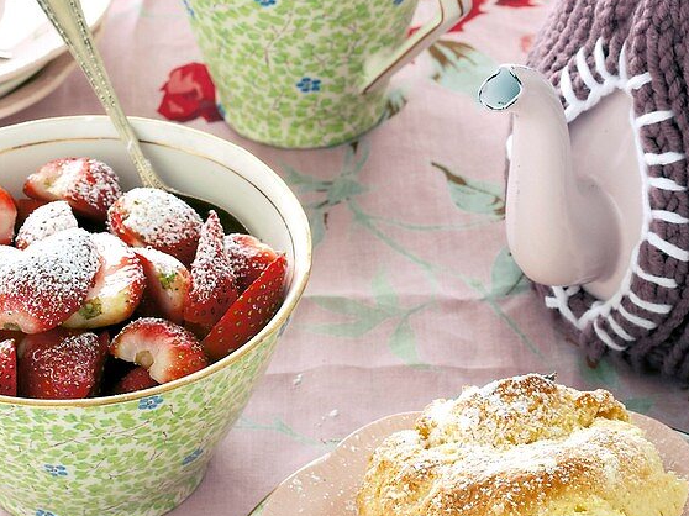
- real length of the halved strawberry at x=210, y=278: 0.034 m
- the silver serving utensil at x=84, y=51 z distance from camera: 0.739 m
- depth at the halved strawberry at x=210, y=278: 0.656 m
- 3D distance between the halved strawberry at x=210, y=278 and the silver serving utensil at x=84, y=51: 0.121 m
